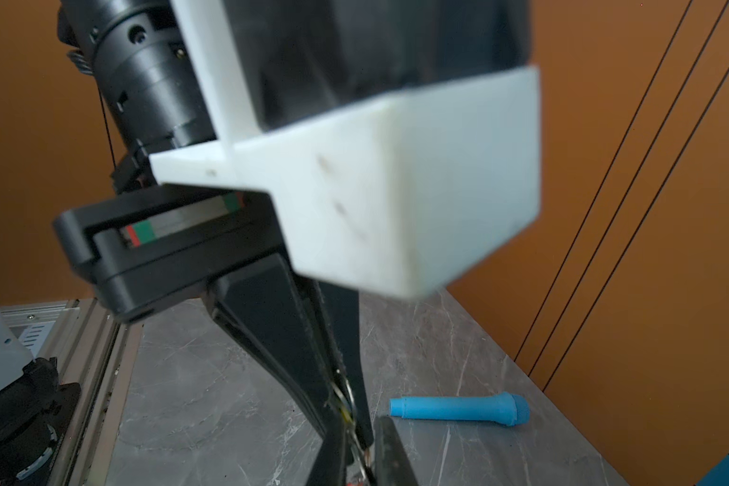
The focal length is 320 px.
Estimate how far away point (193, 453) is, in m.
0.430
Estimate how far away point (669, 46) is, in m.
0.421
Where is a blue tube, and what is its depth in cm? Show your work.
Location: (504, 408)
Edge pixels: (390, 400), (529, 410)
Span in pixels = √((529 - 390)² + (410 - 400)²) = 139 px
True span ≈ 22.8 cm
Depth = focal length × true span / span in pixels = 320 × 22.8 / 139 = 52.5 cm
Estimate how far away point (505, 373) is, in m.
0.639
